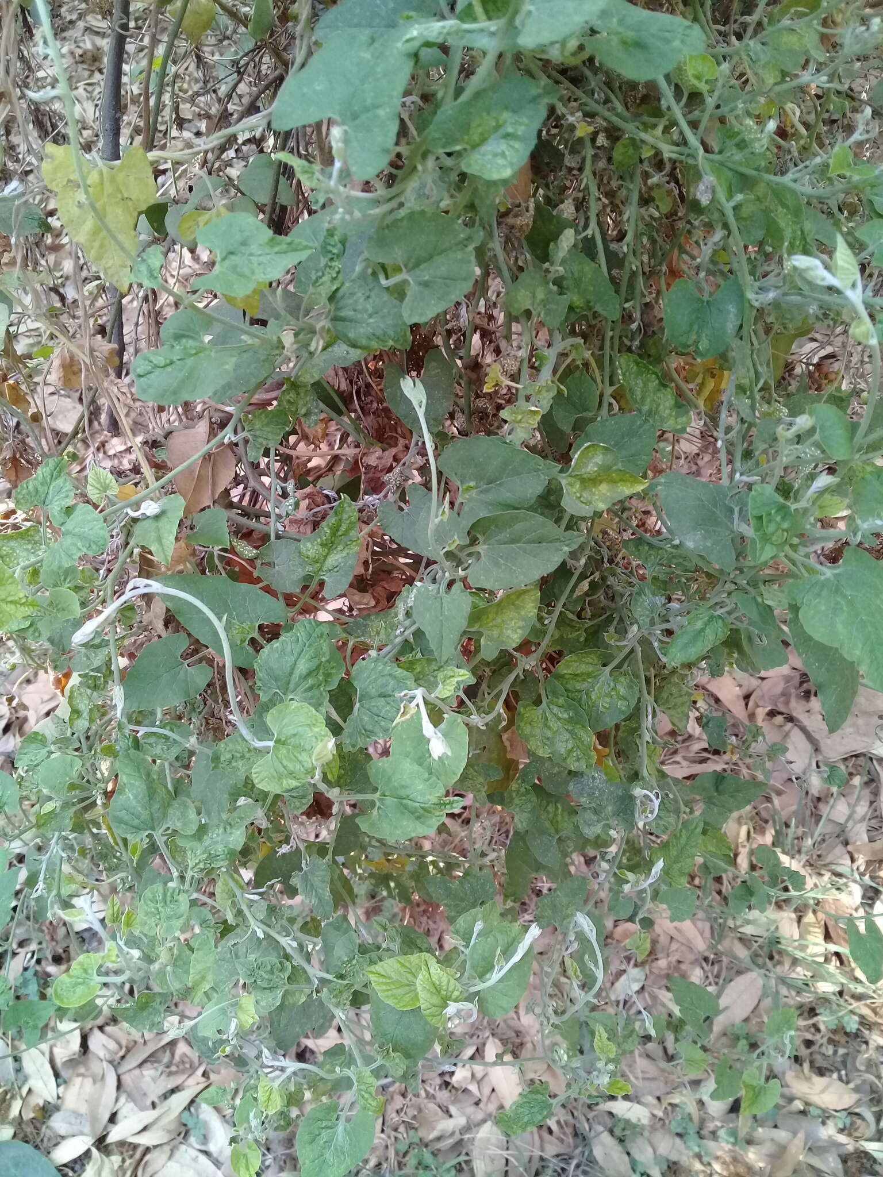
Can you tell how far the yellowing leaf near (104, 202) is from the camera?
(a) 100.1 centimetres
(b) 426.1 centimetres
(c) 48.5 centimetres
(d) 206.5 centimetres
c
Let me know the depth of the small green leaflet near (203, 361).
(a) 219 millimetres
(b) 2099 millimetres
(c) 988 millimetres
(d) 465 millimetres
d
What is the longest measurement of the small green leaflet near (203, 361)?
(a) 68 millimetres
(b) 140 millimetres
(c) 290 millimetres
a
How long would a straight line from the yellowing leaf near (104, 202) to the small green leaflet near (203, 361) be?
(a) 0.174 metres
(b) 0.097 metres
b
